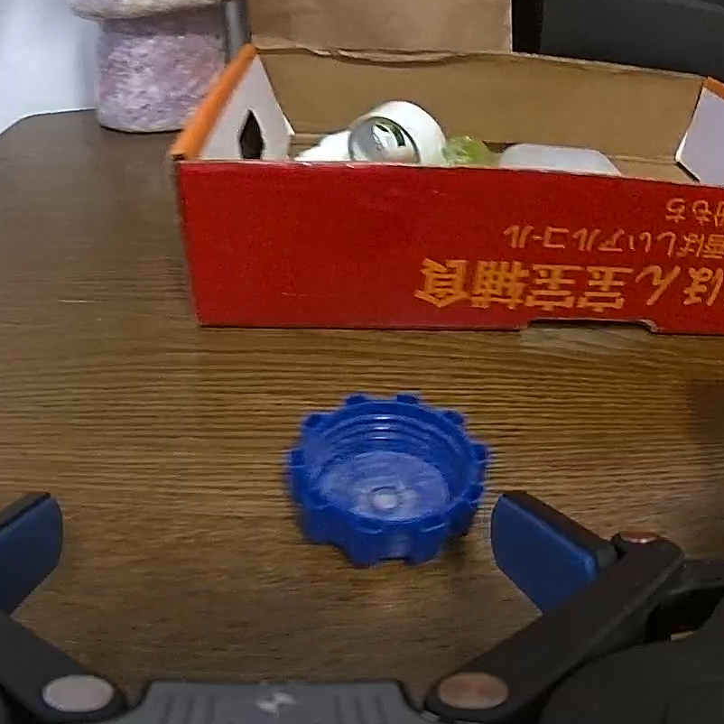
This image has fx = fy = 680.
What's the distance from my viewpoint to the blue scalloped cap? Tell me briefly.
181 millimetres from the camera.

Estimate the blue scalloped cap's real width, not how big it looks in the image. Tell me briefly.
Probably around 51 millimetres.

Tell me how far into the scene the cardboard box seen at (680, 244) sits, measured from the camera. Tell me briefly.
Roughly 226 millimetres.

